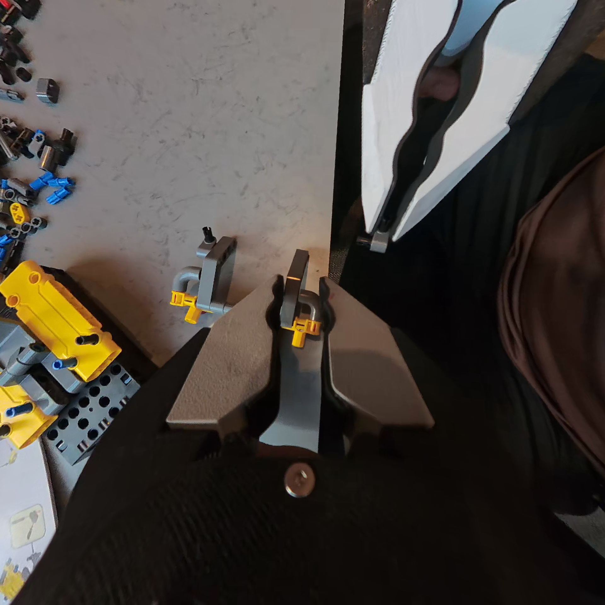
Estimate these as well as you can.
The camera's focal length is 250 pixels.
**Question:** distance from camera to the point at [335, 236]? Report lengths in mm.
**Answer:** ~175 mm

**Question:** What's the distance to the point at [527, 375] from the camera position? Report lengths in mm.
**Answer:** ~230 mm

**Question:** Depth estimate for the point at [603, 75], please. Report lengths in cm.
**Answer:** ~24.5 cm

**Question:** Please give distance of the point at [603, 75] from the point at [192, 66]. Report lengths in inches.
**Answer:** ~14.9 in

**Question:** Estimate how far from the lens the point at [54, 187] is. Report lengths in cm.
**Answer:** ~17.6 cm

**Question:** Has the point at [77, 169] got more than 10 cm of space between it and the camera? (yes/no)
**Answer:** yes

